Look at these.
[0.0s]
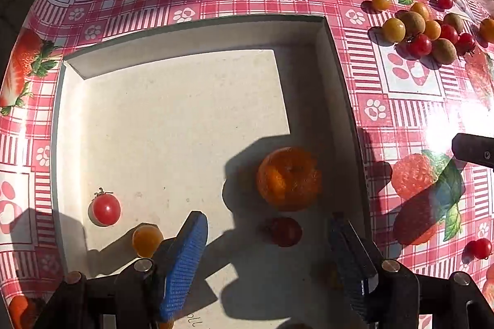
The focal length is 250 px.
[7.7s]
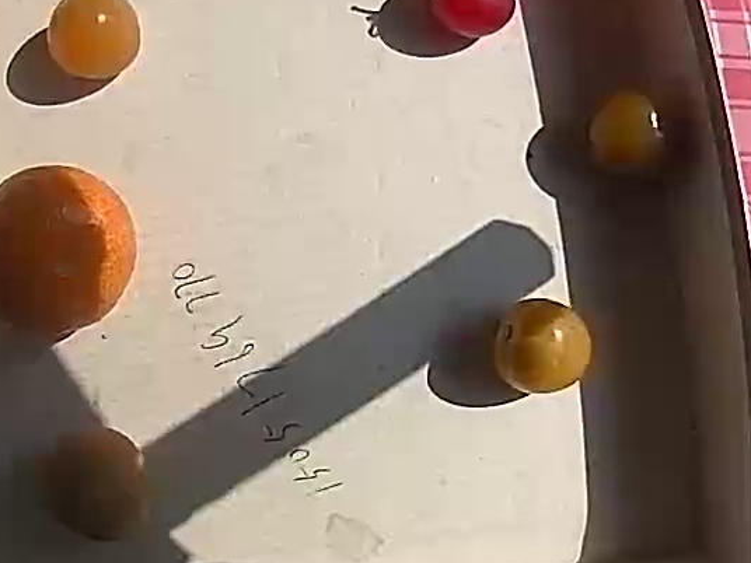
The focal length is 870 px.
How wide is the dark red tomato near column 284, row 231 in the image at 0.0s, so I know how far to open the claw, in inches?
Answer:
0.8 inches
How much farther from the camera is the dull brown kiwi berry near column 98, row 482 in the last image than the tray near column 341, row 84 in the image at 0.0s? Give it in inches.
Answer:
1.1 inches
